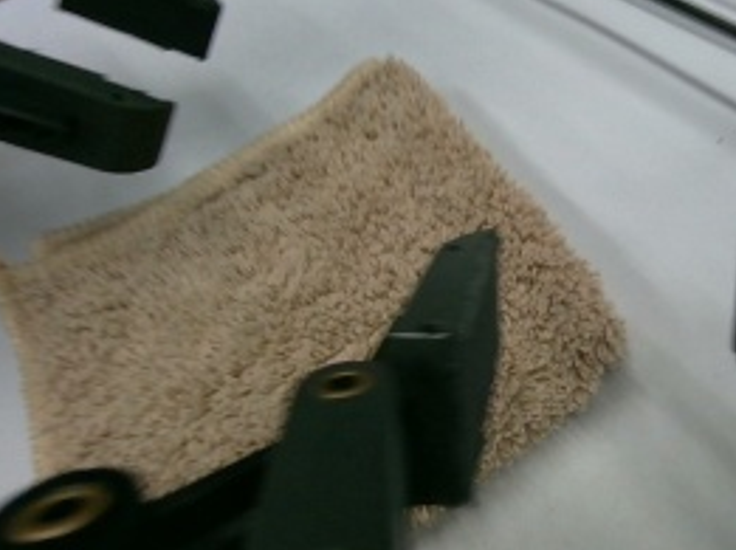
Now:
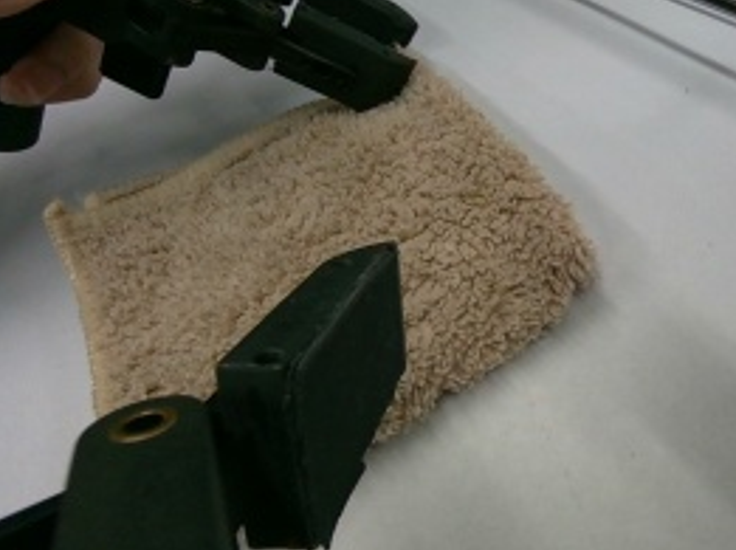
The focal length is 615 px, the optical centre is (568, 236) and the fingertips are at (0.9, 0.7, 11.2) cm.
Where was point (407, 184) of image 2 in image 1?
[406, 237]
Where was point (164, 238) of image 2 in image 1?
[123, 292]
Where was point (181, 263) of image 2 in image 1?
[143, 323]
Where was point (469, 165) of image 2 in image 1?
[479, 222]
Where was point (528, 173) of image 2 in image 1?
[549, 235]
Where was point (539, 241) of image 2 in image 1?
[565, 319]
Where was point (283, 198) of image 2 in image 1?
[264, 250]
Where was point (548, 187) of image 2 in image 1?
[572, 253]
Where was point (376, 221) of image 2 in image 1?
[372, 281]
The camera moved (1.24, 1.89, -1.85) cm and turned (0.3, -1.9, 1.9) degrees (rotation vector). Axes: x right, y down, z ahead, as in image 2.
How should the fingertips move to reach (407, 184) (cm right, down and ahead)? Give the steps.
In image 1: (406, 237)
Lens distortion: small
With the camera's turn undone = (406, 237) rotated by (-0.3, 1.9, -1.9) degrees = (428, 245)
Shift in y = 245 - 184 = 61 px
Pixels from centre = 245 - 236 = 9 px
Depth = (focal length * move down - pixels from centre * move ahead) / shift = (615 * 1.89 - 9 * (-1.85)) / 61 = (1162.35 - (-16.65)) / 61 = 1179 / 61 = 19.3 cm
Right of the camera = (x - centre x) * depth / focal length = (407 - 568) * 19.3 / 615 = -5.1 cm
Down from the camera = (y - centre y) * depth / focal length = (184 - 236) * 19.3 / 615 = -1.6 cm
From the fingertips = (right, down, depth) - fingertips = (-5.1, -1.6, 19.3) - (0.9, 0.7, 11.2) = (-6.0, -2.3, 8.1) cm
Would the fingertips close on that exact spot? no
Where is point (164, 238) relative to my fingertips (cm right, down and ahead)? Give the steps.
In image 1: (123, 292)
Lens distortion: small
With the camera's turn undone = (123, 292) rotated by (-0.3, 1.9, -1.9) degrees = (155, 308)
Shift in y = 308 - 238 = 70 px
Pixels from centre = 308 - 236 = 72 px
Depth = (focal length * move down - pixels from centre * move ahead) / shift = (615 * 1.89 - 72 * (-1.85)) / 70 = (1162.35 - (-133.2)) / 70 = 1295.55 / 70 = 18.5 cm
Right of the camera = (x - centre x) * depth / focal length = (164 - 568) * 18.5 / 615 = -12.2 cm
Down from the camera = (y - centre y) * depth / focal length = (238 - 236) * 18.5 / 615 = 0.1 cm
From the fingertips = (right, down, depth) - fingertips = (-12.2, 0.1, 18.5) - (0.9, 0.7, 11.2) = (-13.1, -0.6, 7.3) cm
Would the fingertips close on that exact spot? no
